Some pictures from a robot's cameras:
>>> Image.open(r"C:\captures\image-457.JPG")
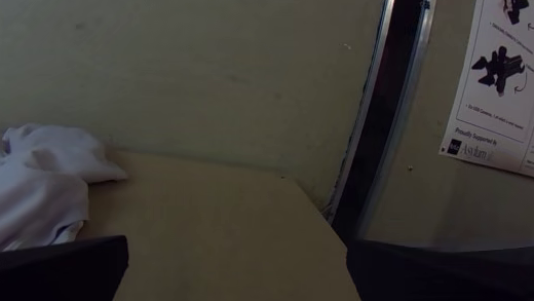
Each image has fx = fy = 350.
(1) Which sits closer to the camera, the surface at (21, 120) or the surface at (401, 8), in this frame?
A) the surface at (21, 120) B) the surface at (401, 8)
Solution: A
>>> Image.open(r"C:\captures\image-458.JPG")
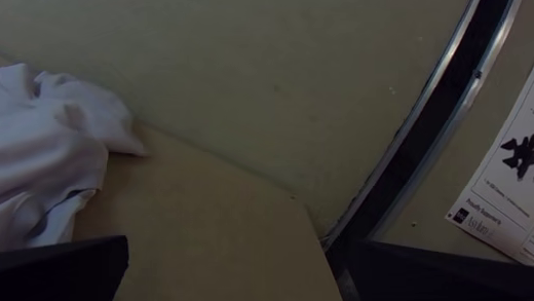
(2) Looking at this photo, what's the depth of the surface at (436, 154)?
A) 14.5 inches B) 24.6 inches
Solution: B
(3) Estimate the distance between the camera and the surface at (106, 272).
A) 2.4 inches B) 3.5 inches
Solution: B
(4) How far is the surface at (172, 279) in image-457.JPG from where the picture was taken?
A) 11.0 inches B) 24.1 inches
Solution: A
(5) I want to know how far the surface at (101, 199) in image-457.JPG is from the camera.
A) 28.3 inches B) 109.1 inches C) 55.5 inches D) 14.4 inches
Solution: D
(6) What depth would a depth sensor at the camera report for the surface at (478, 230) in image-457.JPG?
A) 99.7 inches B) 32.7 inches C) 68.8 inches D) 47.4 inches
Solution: B
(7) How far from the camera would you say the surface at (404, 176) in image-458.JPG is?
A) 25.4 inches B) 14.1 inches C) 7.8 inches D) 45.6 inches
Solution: A
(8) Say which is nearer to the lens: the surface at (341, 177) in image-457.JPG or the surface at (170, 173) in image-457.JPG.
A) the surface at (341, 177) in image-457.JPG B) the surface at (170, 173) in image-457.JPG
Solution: B
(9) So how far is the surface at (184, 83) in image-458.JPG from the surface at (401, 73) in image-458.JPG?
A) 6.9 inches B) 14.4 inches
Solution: B
